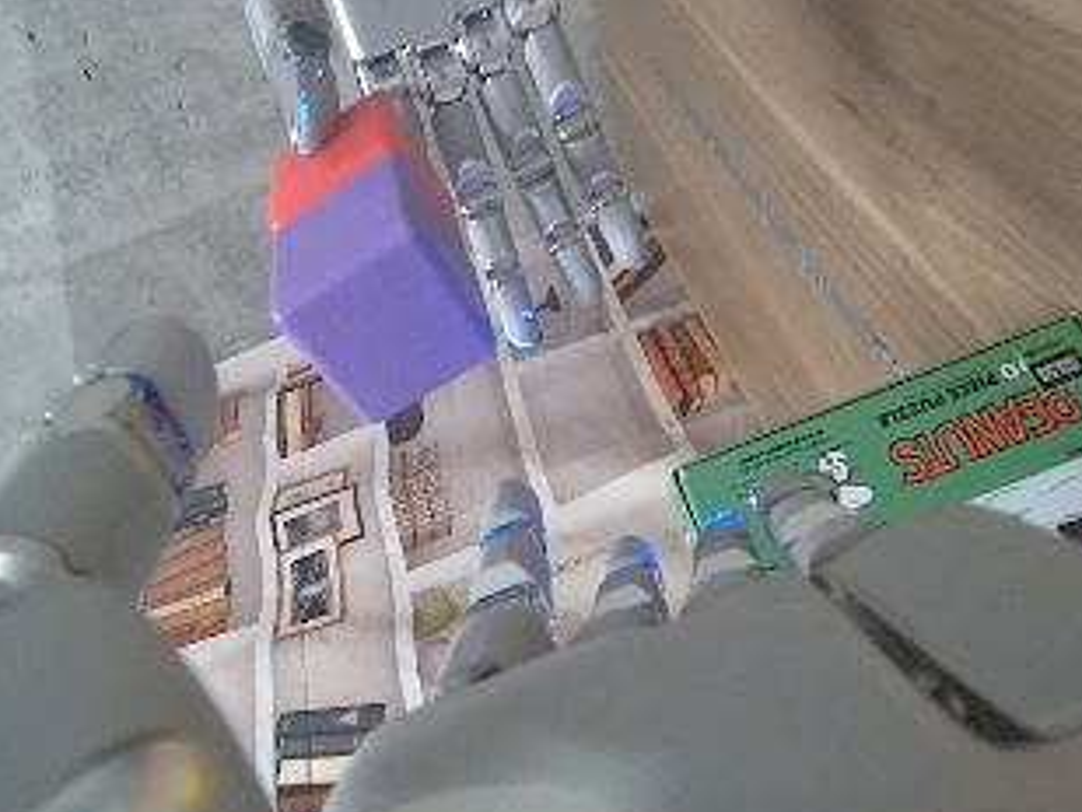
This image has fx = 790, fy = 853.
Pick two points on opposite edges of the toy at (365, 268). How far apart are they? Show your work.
True size: about 7.2 cm
Opposite edges: (302, 155), (433, 390)
Size in the image = sqrt((433 - 302)^2 + (390 - 155)^2) = 269 px
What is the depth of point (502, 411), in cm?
88.9
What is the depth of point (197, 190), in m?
0.95
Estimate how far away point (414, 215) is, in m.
0.19
